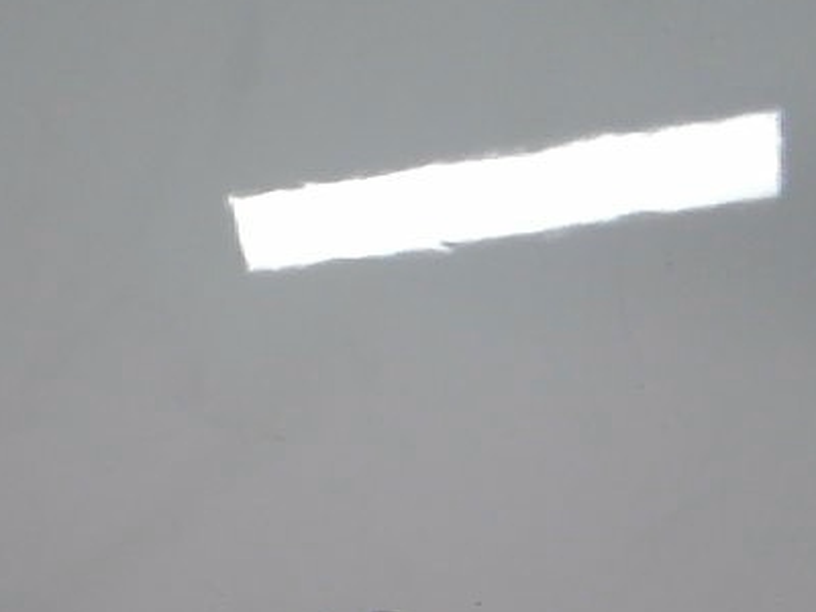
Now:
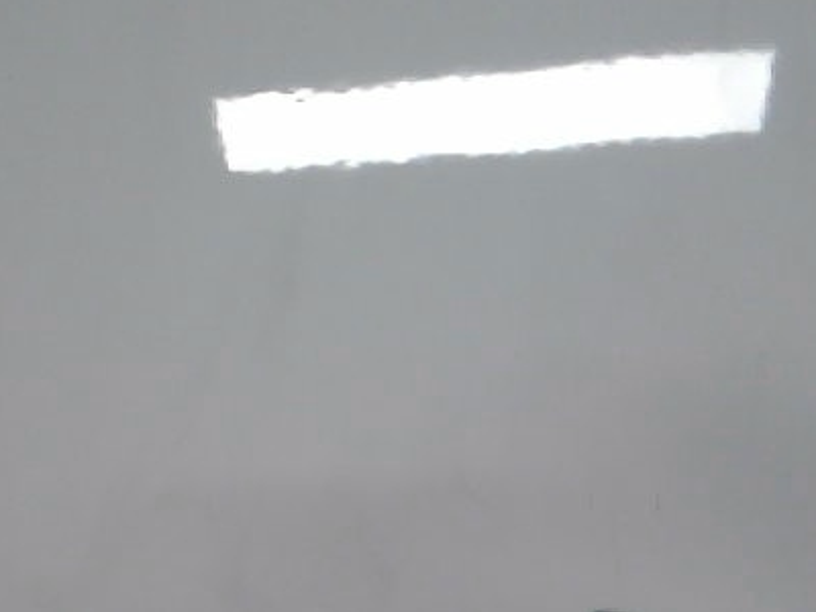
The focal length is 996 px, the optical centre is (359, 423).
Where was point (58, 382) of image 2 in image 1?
out of view
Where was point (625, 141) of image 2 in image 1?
out of view
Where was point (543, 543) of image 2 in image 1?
[543, 308]
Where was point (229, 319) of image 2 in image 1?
[183, 107]
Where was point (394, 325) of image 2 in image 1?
[362, 96]
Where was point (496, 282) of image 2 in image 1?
[472, 43]
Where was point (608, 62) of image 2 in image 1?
out of view
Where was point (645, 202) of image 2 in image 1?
out of view
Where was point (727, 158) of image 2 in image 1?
out of view
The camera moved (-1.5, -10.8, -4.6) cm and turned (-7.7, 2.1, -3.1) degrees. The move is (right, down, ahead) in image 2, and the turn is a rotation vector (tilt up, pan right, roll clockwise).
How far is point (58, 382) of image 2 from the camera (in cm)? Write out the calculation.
Same point in image 1: out of view, so can't triangulate
Depth: about 34.6 cm
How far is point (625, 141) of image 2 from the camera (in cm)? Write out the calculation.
Same point in image 1: out of view, so can't triangulate
Depth: about 34.0 cm
